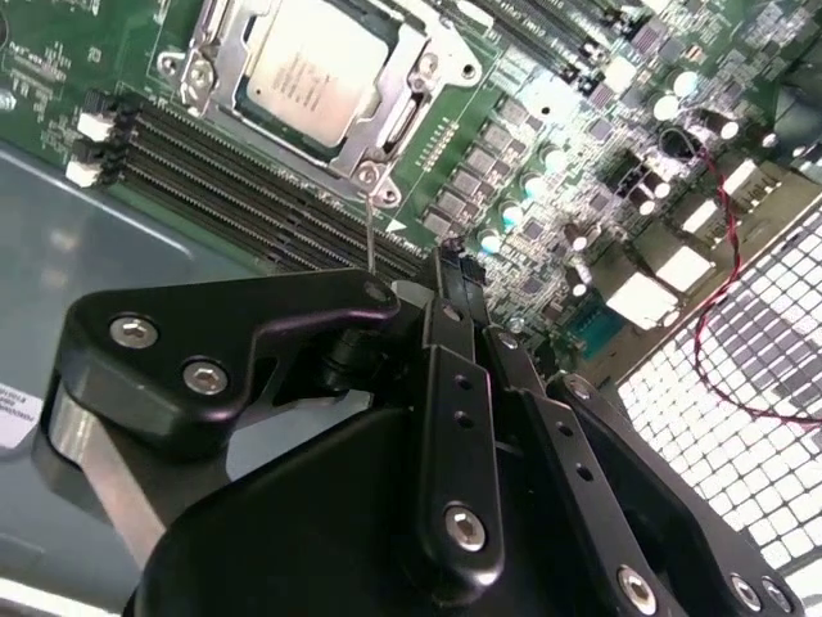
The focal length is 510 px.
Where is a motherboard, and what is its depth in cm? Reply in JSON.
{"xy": [541, 135], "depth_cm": 19.4}
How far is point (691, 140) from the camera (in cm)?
17.9
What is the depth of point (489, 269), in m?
0.224
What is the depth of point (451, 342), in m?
0.111
